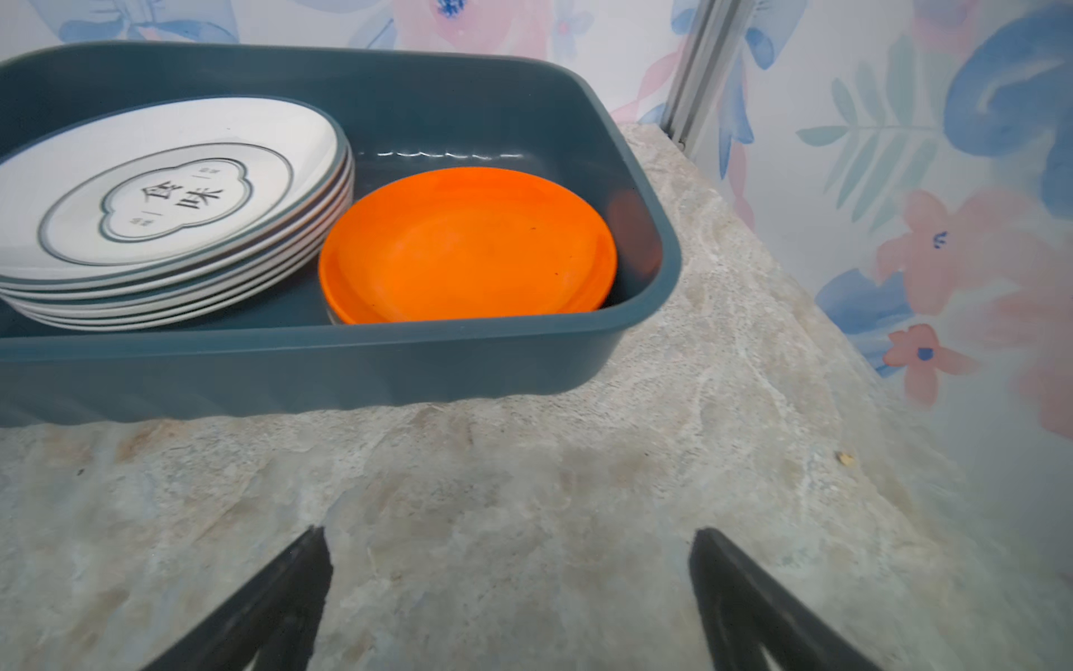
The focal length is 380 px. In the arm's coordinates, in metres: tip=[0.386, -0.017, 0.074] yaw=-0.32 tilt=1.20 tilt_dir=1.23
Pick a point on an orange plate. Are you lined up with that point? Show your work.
Orange plate: at (464, 243)
Where the gripper would land if it went straight down: (505, 600)
Error right in the picture ≈ -0.030 m
Error up in the picture ≈ 0.164 m
Picture right, in the arm's axes = (cos(yaw), sin(yaw)) = (cos(-0.32), sin(-0.32)) = (0.949, -0.315)
Picture up, in the arm's axes = (-sin(yaw), cos(yaw)) = (0.315, 0.949)
Move = error right × picture right + error up × picture up = -0.030 × (0.949, -0.315) + 0.164 × (0.315, 0.949) = (0.023, 0.165) m
New position = tip + move = (0.386, -0.017) + (0.023, 0.165) = (0.409, 0.148) m
Length of the move = √(0.023² + 0.165²) = 0.167 m
Lined up (within 0.02 m)? 0.167 ≥ 0.02, so no
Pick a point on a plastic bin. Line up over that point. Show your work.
Plastic bin: at (422, 110)
Where the gripper would land if it went straight down: (505, 600)
Error right in the picture ≈ -0.073 m
Error up in the picture ≈ 0.291 m
Picture right, in the arm's axes = (cos(yaw), sin(yaw)) = (cos(-0.32), sin(-0.32)) = (0.949, -0.315)
Picture up, in the arm's axes = (-sin(yaw), cos(yaw)) = (0.315, 0.949)
Move = error right × picture right + error up × picture up = -0.073 × (0.949, -0.315) + 0.291 × (0.315, 0.949) = (0.022, 0.299) m
New position = tip + move = (0.386, -0.017) + (0.022, 0.299) = (0.408, 0.282) m
Length of the move = √(0.022² + 0.299²) = 0.300 m
Lined up before the move (within 0.02 m)? 0.300 ≥ 0.02, so no
